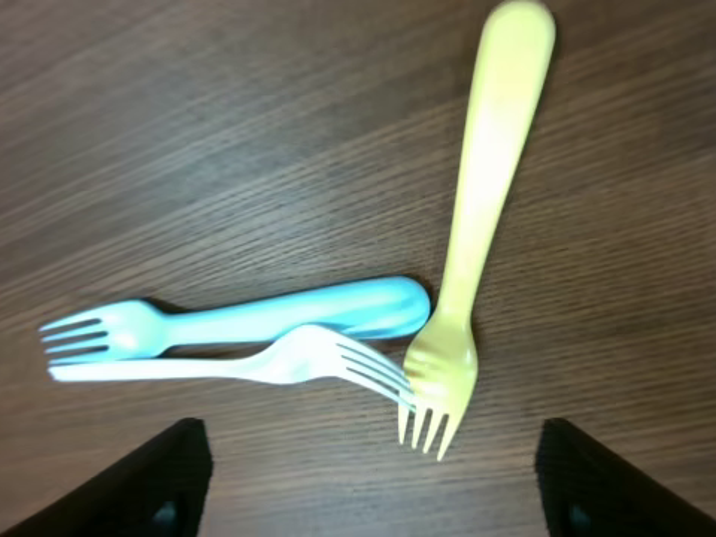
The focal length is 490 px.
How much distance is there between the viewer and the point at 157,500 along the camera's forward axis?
75 mm

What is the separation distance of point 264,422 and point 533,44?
0.172 meters

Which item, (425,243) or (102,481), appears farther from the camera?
(425,243)

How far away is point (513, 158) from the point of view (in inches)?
6.11

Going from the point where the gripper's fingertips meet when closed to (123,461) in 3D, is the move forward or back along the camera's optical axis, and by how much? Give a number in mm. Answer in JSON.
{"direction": "back", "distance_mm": 21}

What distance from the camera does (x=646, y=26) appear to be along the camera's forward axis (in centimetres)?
14.2

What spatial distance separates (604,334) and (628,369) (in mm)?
15

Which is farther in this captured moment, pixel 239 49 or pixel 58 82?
pixel 58 82

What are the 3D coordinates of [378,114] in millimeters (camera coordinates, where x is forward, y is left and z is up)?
(168, -7, 53)

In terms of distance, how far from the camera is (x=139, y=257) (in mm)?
203

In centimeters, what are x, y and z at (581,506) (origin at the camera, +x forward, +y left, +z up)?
(7.5, -3.6, -3.8)

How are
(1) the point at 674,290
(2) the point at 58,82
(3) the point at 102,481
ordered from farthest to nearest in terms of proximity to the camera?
(2) the point at 58,82
(1) the point at 674,290
(3) the point at 102,481

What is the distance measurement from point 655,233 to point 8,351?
276 mm

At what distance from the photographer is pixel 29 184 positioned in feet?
0.687

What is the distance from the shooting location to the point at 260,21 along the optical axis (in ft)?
0.563

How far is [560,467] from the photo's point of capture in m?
0.083

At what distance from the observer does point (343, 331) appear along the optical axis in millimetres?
177

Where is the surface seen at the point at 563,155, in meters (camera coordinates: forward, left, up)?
(0.155, -0.067, 0.037)

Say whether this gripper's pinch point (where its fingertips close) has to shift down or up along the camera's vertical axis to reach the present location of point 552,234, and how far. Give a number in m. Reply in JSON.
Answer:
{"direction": "up", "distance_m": 0.045}

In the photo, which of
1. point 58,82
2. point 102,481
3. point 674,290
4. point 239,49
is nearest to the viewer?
point 102,481

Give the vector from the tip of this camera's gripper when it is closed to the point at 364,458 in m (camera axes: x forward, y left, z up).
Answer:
(0.100, 0.000, -0.043)

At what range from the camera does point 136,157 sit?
19.4 cm

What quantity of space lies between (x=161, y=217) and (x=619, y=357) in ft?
0.590

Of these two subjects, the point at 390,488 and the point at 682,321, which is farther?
the point at 390,488

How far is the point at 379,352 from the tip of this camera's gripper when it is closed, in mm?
85

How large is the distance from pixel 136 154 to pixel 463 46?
5.13 inches

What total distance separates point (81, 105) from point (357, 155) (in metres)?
0.115
